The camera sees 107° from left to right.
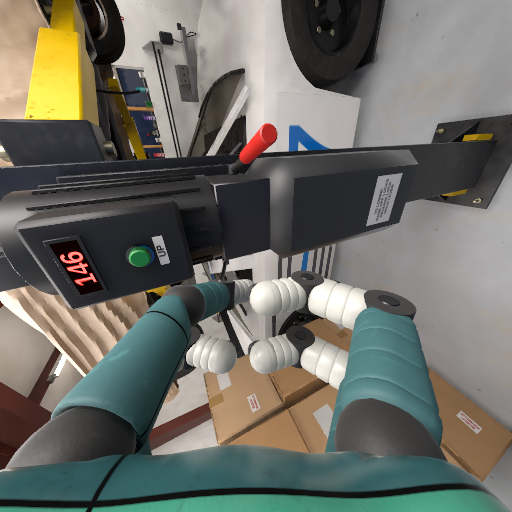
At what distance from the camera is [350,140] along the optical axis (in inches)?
57.11

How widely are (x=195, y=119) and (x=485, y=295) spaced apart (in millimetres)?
4670

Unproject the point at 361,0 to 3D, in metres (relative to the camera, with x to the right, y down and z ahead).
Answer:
(0.626, -1.517, 1.117)

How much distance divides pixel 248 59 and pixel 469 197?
149.1 centimetres

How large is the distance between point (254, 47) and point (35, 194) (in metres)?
1.38

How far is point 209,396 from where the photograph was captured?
4.499 ft

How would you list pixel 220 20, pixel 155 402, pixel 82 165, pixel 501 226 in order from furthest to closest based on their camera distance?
1. pixel 220 20
2. pixel 501 226
3. pixel 82 165
4. pixel 155 402

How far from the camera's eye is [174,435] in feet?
12.75

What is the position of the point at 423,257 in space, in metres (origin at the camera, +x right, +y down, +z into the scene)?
(1.182, 0.011, 1.328)

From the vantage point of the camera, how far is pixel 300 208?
1.138 ft

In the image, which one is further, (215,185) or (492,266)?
(492,266)

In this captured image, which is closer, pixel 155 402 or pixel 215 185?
pixel 155 402

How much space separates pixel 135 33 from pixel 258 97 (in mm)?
3650

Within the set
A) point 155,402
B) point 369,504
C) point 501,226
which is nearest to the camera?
point 369,504

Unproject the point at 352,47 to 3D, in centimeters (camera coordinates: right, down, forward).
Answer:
(61.4, -132.7, 119.7)

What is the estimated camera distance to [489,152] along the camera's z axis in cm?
92.6

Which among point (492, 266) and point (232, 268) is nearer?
point (492, 266)

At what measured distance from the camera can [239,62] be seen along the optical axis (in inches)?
47.46

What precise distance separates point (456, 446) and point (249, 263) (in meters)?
1.73

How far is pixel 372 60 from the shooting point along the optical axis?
126.2 centimetres

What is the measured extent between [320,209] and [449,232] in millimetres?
1342

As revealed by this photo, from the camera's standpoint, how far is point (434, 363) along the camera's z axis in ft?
4.68

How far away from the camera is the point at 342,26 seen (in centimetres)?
119.6
